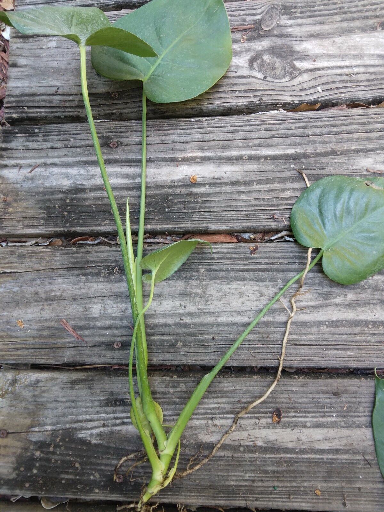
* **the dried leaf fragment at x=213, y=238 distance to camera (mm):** 510
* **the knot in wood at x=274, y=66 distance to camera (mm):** 527
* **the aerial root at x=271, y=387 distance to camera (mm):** 464
